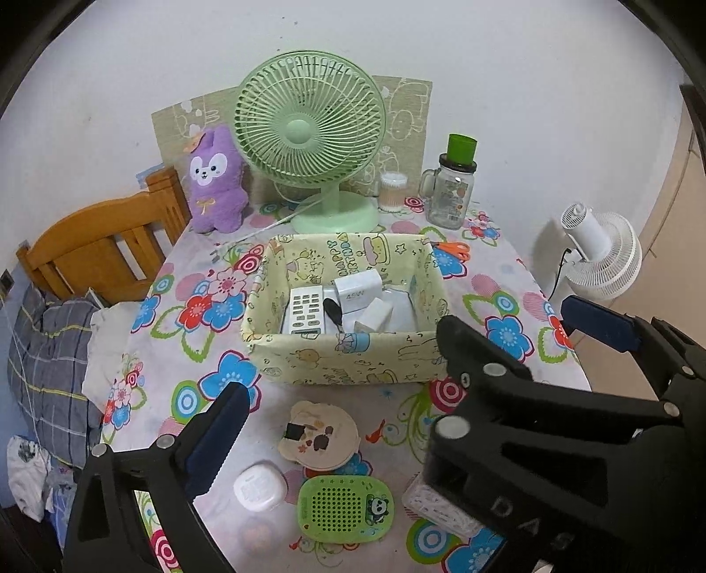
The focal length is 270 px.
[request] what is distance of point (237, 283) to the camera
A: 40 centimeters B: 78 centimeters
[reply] A
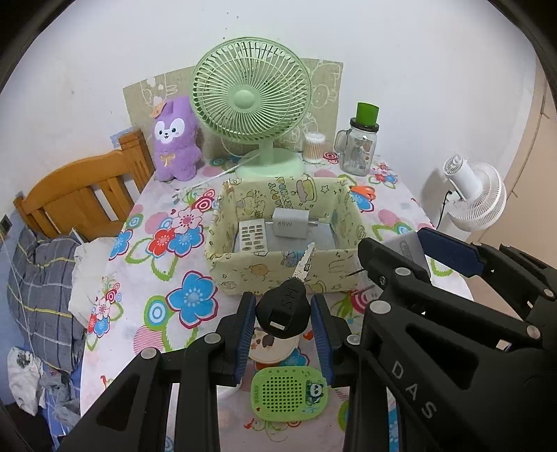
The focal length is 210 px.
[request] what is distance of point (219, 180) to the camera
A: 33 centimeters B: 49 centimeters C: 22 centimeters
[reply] B
